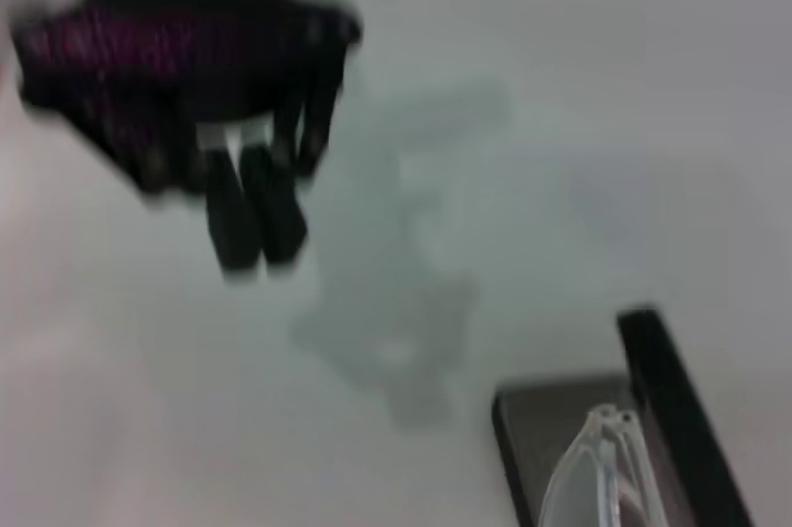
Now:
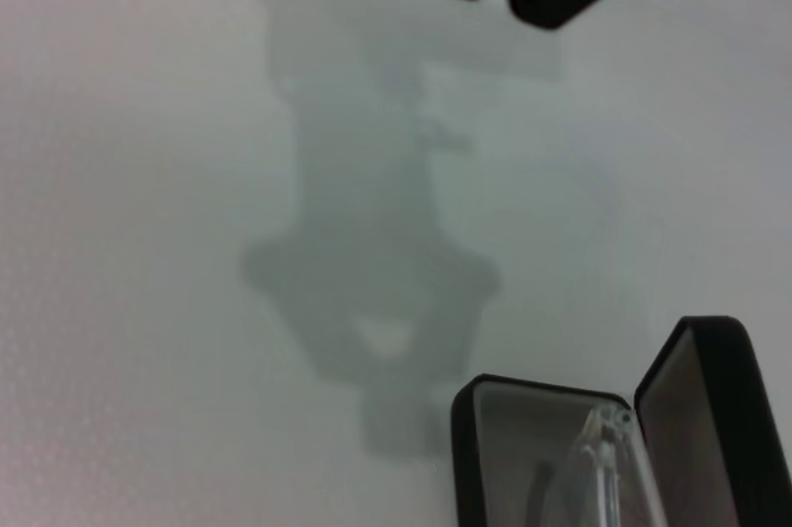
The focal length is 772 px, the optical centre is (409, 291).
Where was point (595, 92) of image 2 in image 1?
[574, 149]
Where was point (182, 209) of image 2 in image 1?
[281, 348]
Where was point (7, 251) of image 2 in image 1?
[184, 409]
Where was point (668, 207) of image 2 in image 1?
[654, 222]
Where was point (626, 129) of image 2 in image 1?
[606, 170]
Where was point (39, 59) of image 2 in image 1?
[173, 280]
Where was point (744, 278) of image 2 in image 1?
[735, 258]
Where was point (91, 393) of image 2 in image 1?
[252, 482]
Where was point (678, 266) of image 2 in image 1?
[671, 268]
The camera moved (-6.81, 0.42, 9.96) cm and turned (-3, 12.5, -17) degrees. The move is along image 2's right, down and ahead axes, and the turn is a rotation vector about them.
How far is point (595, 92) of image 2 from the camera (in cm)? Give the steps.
In image 1: (574, 149)
Lens distortion: small
With the camera's turn undone = (574, 149) rotated by (3, -12.5, 17) degrees = (446, 141)
Shift in x = 446 - 595 = -149 px
Pixels from centre = 446 - 409 = 37 px
Depth = (focal length * move right - pixels from centre * move ahead) / shift = (772 * (-6.81) - 37 * 9.96) / (-149) = (-5257.32 - 368.52) / (-149) = -5625.84 / (-149) = 37.8 cm
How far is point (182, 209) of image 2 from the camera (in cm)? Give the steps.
In image 1: (281, 348)
Lens distortion: small
With the camera's turn undone = (281, 348) rotated by (3, -12.5, 17) degrees = (95, 242)
Shift in x = 95 - 182 = -87 px
Pixels from centre = 95 - 409 = -314 px
Depth = (focal length * move right - pixels from centre * move ahead) / shift = (772 * (-6.81) - (-314) * 9.96) / (-87) = (-5257.32 - (-3127.44)) / (-87) = -2129.88 / (-87) = 24.5 cm
